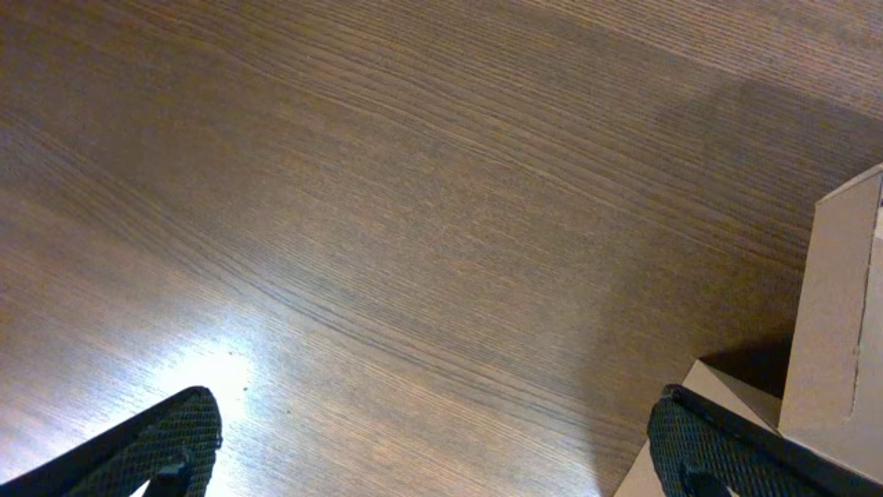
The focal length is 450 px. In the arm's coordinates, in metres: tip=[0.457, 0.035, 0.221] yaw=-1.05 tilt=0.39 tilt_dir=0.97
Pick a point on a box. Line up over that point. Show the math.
Box: pixel (832, 402)
Spot straight below the gripper: (497, 262)
Gap right in the picture ≈ 0.149 m
Gap up in the picture ≈ -0.038 m
Picture right, in the arm's axes = (cos(yaw), sin(yaw)) = (cos(-1.05), sin(-1.05)) = (0.498, -0.867)
Picture up, in the arm's axes = (-sin(yaw), cos(yaw)) = (0.867, 0.498)
Move = gap right × picture right + gap up × picture up = 0.149 × (0.498, -0.867) + (-0.038) × (0.867, 0.498) = (0.041, -0.148) m
Target = tip + move = (0.457, 0.035) + (0.041, -0.148) = (0.498, -0.113) m
Distance to move = √(0.041² + (-0.148)²) = 0.154 m
Already lined up (within 0.02 m)? 0.154 ≥ 0.02, so no
